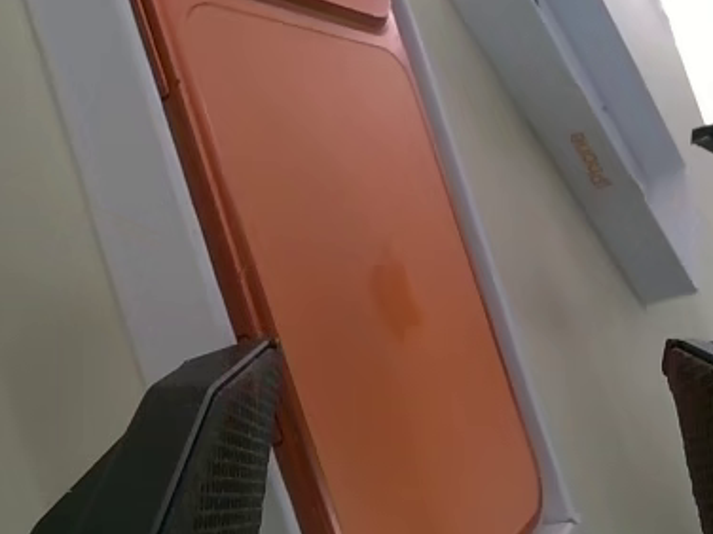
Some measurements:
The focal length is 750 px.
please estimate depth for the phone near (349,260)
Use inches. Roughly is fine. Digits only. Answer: 5
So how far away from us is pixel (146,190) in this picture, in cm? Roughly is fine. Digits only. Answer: 11
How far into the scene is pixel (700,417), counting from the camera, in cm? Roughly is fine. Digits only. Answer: 9
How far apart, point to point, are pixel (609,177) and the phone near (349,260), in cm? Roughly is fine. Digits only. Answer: 21
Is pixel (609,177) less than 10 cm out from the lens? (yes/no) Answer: no
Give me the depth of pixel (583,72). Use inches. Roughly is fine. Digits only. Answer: 15
